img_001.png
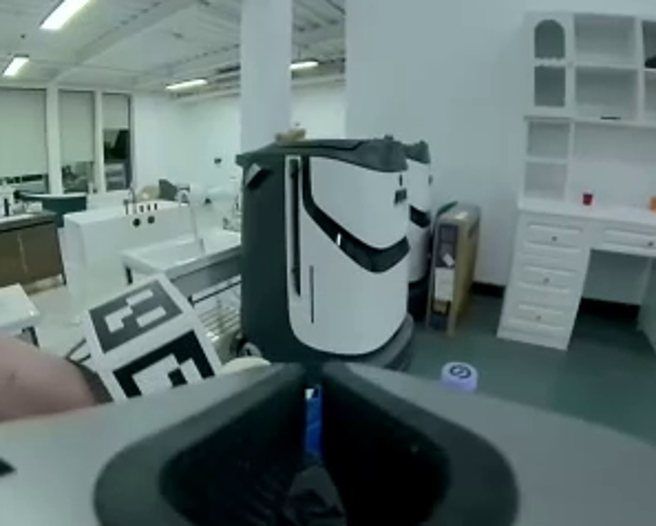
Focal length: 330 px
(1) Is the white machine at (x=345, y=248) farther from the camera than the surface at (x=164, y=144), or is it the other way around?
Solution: The surface at (x=164, y=144).
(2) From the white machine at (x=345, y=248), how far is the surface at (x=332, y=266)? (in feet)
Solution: About 0.3 feet.
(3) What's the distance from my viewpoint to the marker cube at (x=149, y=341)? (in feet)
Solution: About 0.6 feet.
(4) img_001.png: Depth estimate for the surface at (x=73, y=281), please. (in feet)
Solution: About 9.6 feet.
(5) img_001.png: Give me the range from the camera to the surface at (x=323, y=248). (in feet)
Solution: About 4.1 feet.
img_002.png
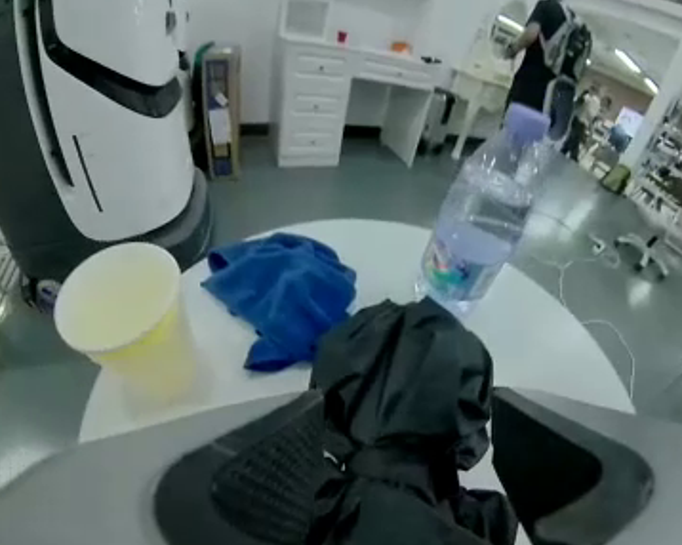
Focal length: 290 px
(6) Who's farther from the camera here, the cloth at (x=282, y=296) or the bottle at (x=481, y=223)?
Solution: The cloth.
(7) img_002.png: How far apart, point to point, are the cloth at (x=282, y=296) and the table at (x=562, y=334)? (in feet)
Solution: About 1.0 feet.
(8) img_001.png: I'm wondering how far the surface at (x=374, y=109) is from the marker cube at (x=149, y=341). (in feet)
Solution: About 8.4 feet.
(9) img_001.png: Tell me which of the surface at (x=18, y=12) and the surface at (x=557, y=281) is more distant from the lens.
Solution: The surface at (x=18, y=12).
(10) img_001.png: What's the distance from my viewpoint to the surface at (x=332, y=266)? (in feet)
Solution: About 4.1 feet.
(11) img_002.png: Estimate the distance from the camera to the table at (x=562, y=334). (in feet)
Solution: About 0.9 feet.
